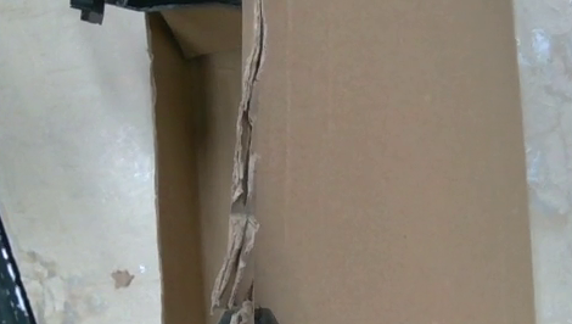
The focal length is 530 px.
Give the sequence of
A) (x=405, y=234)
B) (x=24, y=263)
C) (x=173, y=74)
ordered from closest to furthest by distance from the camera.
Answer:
(x=405, y=234)
(x=173, y=74)
(x=24, y=263)

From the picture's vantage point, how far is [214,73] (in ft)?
1.197

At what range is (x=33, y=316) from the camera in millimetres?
377

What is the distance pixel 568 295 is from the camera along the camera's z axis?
0.314 metres

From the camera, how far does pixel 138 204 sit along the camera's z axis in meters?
0.371

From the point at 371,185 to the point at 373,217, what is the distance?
11 millimetres

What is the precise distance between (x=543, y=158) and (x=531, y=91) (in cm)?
4.1

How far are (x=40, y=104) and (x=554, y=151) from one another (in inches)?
13.98

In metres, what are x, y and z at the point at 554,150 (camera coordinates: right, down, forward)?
(0.160, -0.006, 0.326)

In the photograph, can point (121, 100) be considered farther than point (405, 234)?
Yes

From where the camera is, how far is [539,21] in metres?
0.337

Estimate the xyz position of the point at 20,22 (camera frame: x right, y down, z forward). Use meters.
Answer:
(-0.206, -0.107, 0.406)

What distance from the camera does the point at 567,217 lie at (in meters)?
0.320

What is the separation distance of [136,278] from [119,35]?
0.578 ft

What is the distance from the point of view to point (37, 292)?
0.378 m

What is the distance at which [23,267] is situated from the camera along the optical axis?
15.05 inches

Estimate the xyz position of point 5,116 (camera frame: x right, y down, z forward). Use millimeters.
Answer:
(-217, -35, 400)

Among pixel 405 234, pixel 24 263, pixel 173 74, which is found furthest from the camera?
pixel 24 263

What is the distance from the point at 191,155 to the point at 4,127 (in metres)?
0.162

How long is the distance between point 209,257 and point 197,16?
0.154 meters

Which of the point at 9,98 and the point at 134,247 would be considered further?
the point at 9,98

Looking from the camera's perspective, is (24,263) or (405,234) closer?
(405,234)

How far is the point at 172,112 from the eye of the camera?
347 mm
